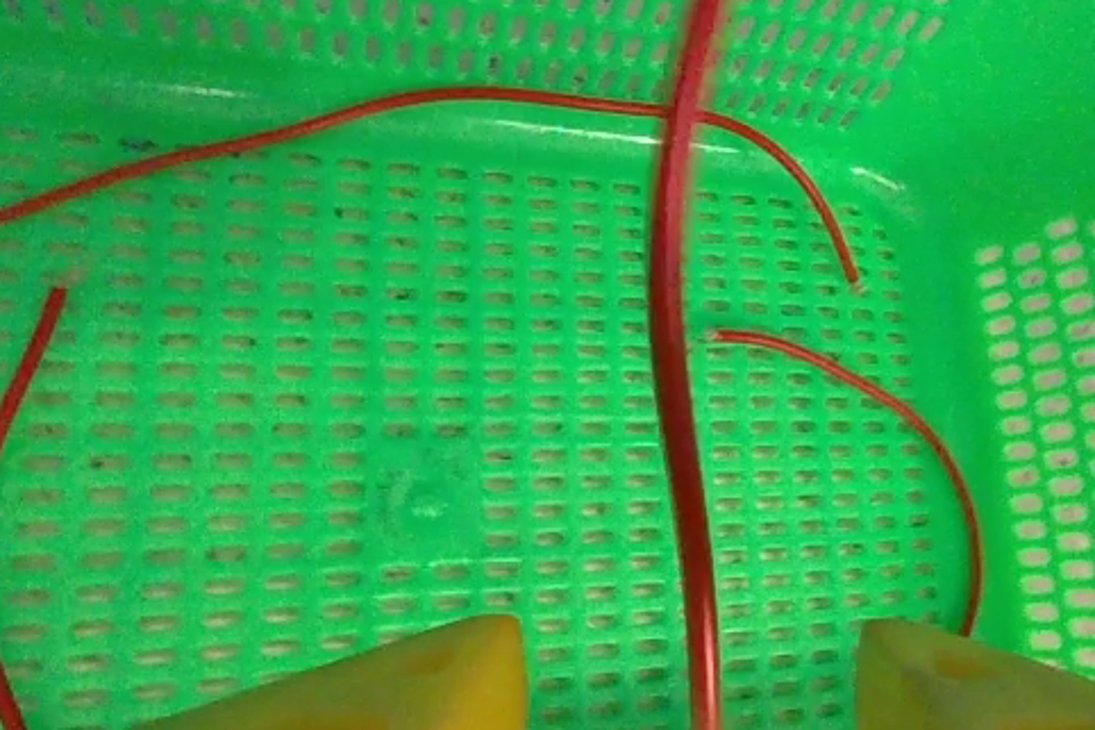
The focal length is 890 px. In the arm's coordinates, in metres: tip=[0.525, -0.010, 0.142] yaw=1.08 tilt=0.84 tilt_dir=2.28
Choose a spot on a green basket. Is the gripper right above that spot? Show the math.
Green basket: pixel (1087, 71)
Where the gripper would land: (494, 637)
Error right in the image ≈ 0.125 m
Error up in the image ≈ 0.134 m
Image right, in the arm's axes = (cos(yaw), sin(yaw)) = (cos(1.08), sin(1.08)) = (0.471, 0.882)
Image up, in the arm's axes = (-sin(yaw), cos(yaw)) = (-0.882, 0.471)
Move = error right * image right + error up * image up = 0.125 * (0.471, 0.882) + 0.134 * (-0.882, 0.471) = (-0.059, 0.173) m
Target = tip + move = (0.525, -0.010) + (-0.059, 0.173) = (0.466, 0.163) m
Length of the move = sqrt((-0.059)^2 + 0.173^2) = 0.183 m
Lined up (within 0.02 m)? 0.183 >= 0.02, so no
